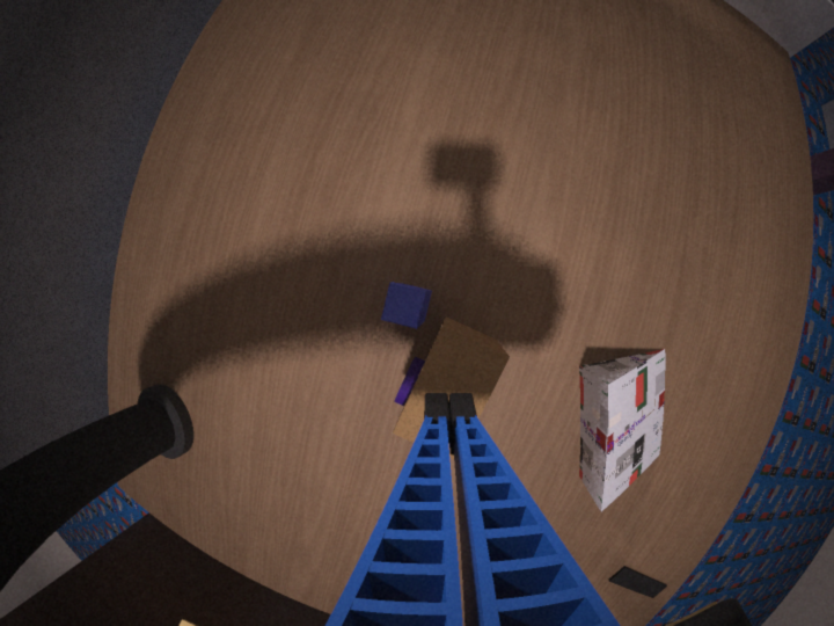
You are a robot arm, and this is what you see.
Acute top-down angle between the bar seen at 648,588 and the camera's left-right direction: 36 deg
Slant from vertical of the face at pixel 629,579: 90 deg
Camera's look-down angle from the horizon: 82 deg
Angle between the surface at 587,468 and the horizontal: 90 deg
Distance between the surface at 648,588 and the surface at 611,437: 31.7 cm
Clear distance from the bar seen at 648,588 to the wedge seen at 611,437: 15.6 cm
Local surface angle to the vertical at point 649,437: 57 deg
